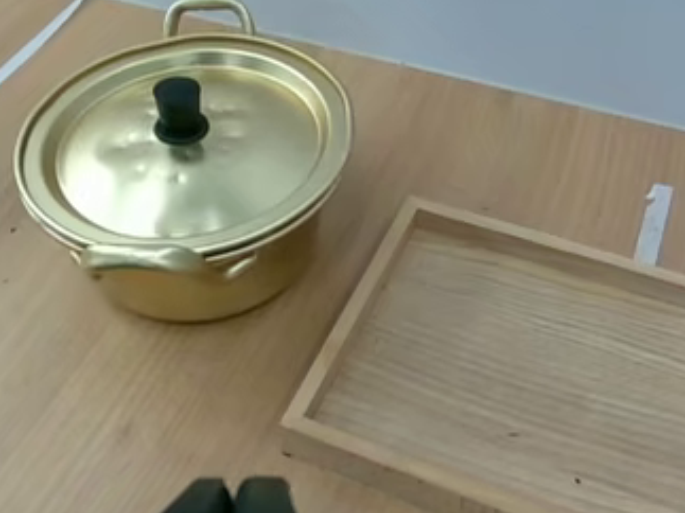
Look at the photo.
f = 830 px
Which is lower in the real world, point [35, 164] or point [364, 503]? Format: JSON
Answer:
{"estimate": "point [364, 503]"}
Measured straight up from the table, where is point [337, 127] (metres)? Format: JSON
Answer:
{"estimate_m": 0.075}
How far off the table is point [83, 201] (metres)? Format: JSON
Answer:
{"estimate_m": 0.068}
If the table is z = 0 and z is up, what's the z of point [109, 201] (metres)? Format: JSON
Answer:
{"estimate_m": 0.070}
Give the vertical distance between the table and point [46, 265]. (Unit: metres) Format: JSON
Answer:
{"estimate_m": 0.000}
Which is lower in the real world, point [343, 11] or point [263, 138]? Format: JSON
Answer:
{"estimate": "point [343, 11]"}
